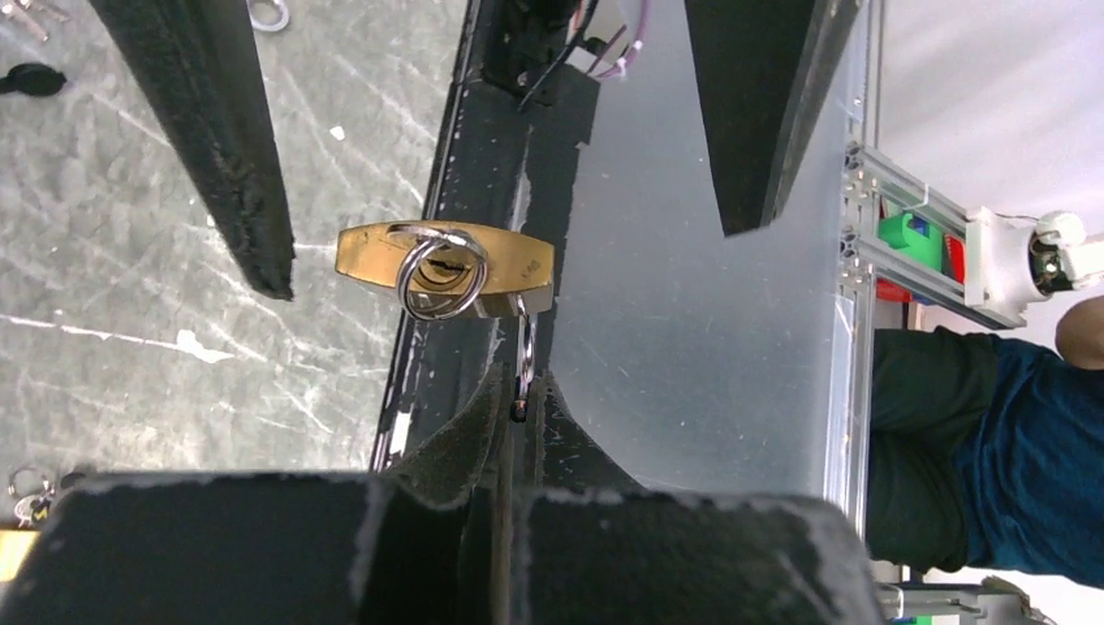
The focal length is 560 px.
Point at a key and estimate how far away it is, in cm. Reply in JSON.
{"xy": [35, 29], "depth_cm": 32.7}
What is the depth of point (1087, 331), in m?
0.751
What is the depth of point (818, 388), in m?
0.653
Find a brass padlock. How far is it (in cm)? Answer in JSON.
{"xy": [461, 270], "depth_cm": 9.5}
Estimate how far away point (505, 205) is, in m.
0.468
